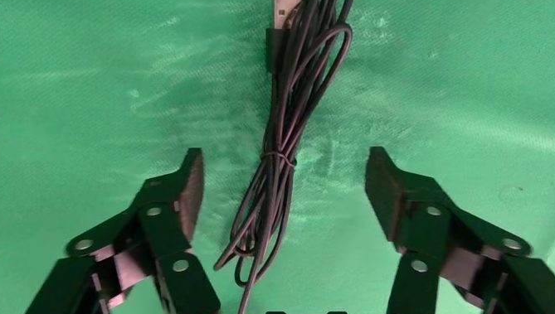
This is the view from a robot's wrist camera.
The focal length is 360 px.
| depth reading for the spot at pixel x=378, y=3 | 13.7 cm. |
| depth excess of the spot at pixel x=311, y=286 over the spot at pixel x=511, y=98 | 2.6 cm. |
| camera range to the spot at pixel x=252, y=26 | 13.4 cm. |
